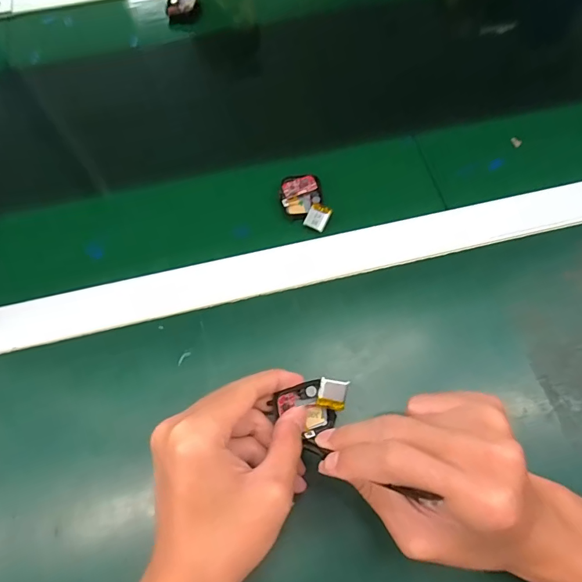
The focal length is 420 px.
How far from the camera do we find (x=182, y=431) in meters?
0.218

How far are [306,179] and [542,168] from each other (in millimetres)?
276

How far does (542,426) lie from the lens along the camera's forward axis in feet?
0.996

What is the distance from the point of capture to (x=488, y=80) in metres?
1.598

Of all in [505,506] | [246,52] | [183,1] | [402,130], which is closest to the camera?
[505,506]

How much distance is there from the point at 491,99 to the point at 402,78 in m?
0.551

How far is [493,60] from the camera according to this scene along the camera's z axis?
5.229ft

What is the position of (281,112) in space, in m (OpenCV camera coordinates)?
(-0.027, -0.501, 1.171)

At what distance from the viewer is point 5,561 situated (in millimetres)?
340

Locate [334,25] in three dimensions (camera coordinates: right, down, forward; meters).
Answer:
(0.120, -0.724, 1.139)

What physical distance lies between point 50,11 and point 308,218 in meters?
0.438

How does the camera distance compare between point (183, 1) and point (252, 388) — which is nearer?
point (252, 388)

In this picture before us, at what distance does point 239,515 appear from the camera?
0.214 m

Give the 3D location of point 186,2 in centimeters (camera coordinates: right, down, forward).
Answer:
(-12.5, -34.5, 49.9)

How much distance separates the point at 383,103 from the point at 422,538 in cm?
137.9

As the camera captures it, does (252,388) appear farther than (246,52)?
No

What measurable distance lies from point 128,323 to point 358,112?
46.88 inches

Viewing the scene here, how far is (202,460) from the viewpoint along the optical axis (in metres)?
0.213

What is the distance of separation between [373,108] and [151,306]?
119.3 cm

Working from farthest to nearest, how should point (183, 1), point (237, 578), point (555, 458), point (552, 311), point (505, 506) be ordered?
1. point (183, 1)
2. point (552, 311)
3. point (555, 458)
4. point (237, 578)
5. point (505, 506)

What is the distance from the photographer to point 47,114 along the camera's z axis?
0.648 m

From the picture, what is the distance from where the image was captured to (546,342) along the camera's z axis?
326 millimetres

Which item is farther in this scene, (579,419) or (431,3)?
(431,3)
